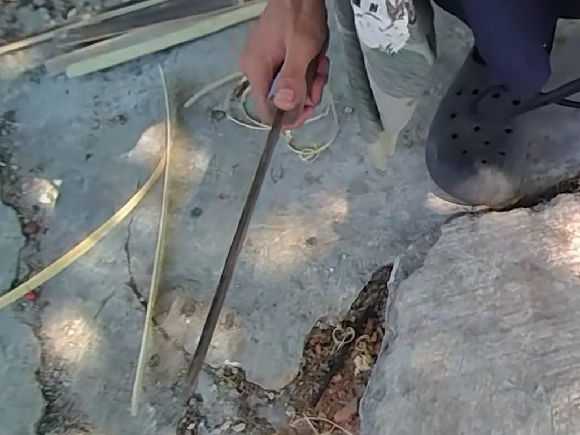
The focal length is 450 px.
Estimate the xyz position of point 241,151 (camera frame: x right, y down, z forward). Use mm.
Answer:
(-61, -90, 641)

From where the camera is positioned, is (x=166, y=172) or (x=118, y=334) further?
(x=166, y=172)

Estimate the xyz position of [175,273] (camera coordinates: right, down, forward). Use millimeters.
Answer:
(-138, 71, 588)

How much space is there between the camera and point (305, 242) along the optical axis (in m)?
0.562

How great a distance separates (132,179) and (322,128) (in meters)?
0.275

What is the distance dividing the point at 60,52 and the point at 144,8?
153 mm

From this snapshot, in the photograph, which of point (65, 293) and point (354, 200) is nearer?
point (354, 200)

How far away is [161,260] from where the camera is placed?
60.1 cm

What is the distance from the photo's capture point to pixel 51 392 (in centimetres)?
58.8

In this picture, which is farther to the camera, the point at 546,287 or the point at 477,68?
the point at 477,68

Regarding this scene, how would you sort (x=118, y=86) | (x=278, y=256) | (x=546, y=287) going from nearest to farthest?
(x=546, y=287), (x=278, y=256), (x=118, y=86)

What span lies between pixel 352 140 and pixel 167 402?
391 millimetres

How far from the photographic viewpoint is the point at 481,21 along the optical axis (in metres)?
0.284

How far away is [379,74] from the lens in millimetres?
361

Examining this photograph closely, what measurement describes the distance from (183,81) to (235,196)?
0.233 metres

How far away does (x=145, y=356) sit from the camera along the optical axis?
1.811ft

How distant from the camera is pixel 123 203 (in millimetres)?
650

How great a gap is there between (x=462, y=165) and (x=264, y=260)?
10.38 inches

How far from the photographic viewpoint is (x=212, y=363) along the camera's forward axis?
1.747 ft

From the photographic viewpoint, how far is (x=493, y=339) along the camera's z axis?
412 millimetres

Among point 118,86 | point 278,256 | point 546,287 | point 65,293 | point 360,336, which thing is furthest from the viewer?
point 118,86

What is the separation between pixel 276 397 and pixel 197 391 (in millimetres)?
91

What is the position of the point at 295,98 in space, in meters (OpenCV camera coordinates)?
(0.007, -0.099, 0.386)
